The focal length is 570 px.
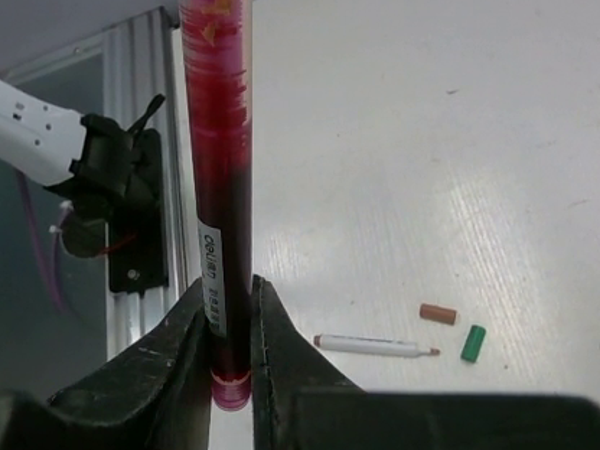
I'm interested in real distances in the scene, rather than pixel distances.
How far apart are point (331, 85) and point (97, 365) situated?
40.4 centimetres

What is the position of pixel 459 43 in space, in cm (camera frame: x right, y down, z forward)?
(17.0, -19.4, 62.0)

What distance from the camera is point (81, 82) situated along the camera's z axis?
75.6cm

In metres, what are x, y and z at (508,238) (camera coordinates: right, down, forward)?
(0.189, 0.012, 0.532)

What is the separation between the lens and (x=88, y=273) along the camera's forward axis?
644 mm

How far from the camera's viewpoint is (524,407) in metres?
0.035

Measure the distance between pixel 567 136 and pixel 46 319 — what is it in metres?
0.585

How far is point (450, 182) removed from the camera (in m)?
0.567

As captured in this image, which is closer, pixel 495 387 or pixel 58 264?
pixel 495 387

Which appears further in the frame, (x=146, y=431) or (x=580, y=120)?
(x=580, y=120)

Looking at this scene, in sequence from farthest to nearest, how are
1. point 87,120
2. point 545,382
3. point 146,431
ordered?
point 87,120, point 545,382, point 146,431

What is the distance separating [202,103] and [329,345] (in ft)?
1.558

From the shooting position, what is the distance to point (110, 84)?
0.739 metres

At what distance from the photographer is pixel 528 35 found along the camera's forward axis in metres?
0.601

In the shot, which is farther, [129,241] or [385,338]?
[129,241]

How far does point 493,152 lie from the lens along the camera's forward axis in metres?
0.566

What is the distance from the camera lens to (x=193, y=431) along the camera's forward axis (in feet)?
0.329

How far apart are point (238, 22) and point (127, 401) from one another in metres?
0.052

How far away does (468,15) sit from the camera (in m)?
0.630

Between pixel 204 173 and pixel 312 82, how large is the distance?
1.928 feet

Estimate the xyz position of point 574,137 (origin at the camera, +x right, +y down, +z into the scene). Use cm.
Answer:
(25.6, -8.2, 55.0)

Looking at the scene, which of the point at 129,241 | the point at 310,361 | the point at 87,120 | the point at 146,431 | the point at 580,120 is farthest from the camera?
the point at 129,241

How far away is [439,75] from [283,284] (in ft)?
0.906
